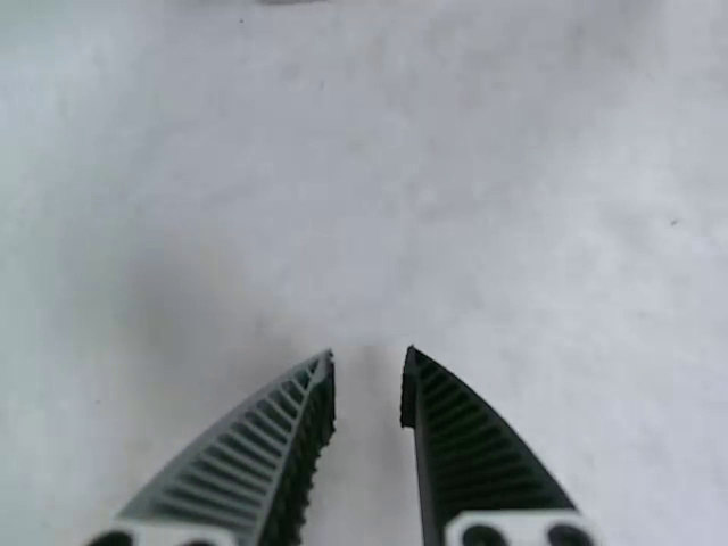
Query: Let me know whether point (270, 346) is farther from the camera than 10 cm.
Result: yes
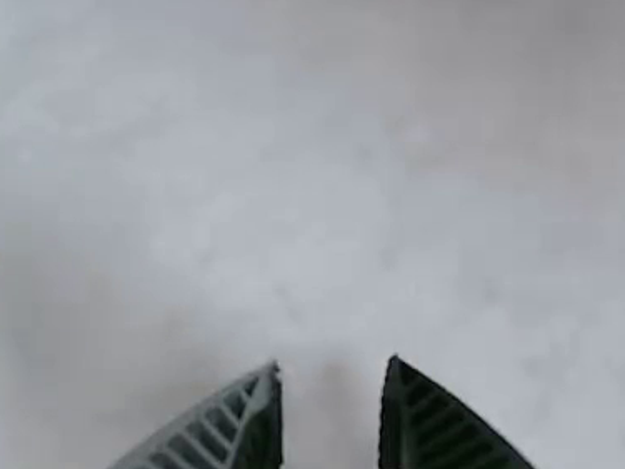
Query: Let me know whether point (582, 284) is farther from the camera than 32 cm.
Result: no
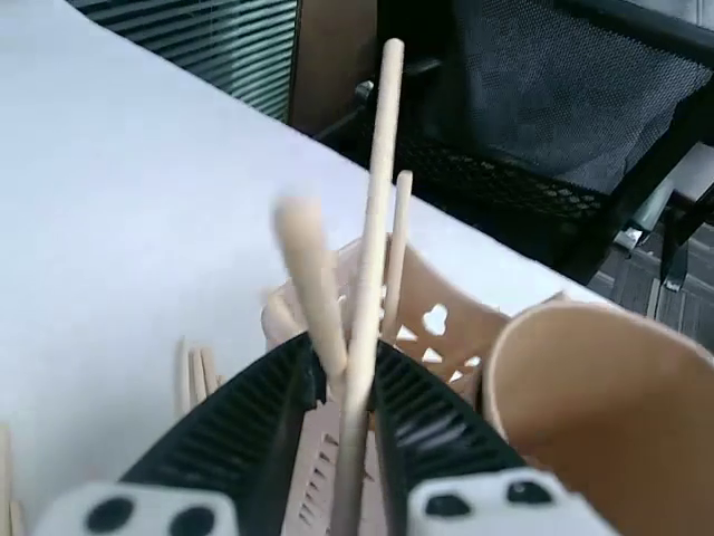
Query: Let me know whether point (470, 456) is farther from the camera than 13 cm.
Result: no
